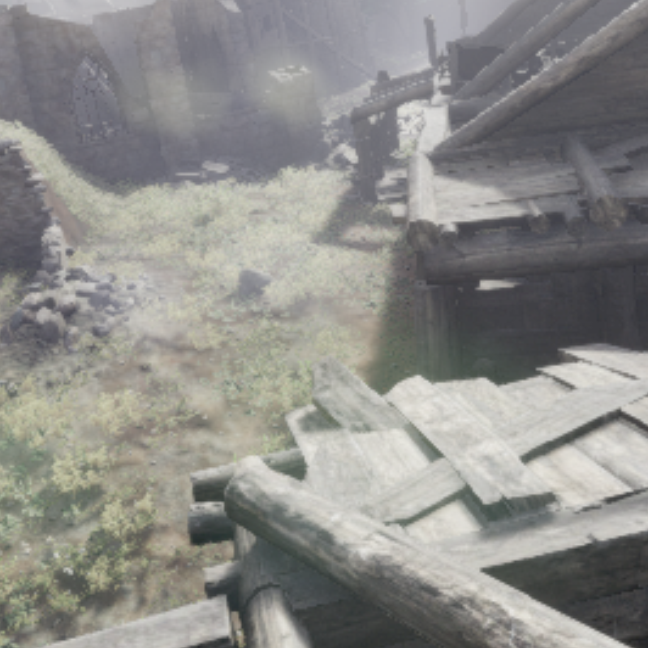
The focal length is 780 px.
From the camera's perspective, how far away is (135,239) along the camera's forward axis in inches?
753

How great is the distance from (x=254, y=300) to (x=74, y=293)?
3.71 m

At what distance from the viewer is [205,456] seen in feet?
40.5

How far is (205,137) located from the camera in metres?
27.1

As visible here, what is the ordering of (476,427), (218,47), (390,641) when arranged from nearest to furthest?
(390,641)
(476,427)
(218,47)

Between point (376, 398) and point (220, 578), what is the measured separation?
8.84 ft

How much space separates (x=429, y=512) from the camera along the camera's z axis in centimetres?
590

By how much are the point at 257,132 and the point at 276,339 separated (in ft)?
49.1

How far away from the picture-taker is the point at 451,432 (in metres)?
6.95

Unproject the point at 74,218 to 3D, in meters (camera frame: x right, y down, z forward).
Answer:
(-6.44, -2.73, 19.25)

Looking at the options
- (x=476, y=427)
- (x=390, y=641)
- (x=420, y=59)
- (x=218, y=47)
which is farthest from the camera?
(x=420, y=59)

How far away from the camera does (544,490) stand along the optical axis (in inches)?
225

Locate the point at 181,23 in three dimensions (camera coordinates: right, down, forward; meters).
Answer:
(-8.36, -17.72, 42.92)

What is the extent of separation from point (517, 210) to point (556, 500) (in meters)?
5.43

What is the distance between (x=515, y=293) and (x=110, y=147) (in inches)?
706

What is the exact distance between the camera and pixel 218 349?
1459 centimetres

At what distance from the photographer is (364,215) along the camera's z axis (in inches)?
835

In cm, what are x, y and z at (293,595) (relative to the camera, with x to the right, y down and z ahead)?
(-23, 162, 525)

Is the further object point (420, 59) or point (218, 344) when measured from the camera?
point (420, 59)

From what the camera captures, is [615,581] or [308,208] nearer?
[615,581]

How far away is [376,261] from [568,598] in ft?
40.2

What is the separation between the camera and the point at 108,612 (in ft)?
33.3

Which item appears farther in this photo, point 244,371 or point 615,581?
point 244,371
